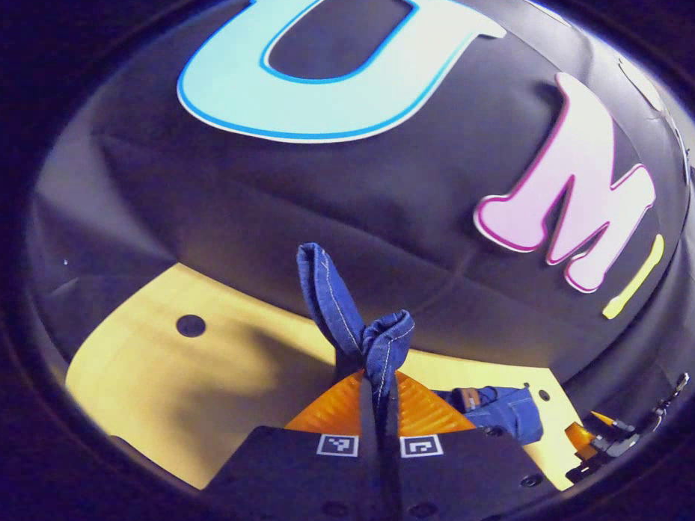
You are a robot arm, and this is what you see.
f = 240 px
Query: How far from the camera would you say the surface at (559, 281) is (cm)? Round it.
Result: 26
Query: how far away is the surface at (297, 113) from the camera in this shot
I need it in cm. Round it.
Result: 19
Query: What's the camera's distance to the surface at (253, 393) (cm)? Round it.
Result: 27
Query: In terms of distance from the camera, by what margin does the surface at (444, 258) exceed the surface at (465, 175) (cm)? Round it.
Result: 6
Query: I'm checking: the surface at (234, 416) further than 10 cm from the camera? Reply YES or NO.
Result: YES
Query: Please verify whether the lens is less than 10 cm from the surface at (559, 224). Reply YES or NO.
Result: NO
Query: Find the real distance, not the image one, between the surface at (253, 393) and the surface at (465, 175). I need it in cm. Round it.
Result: 41
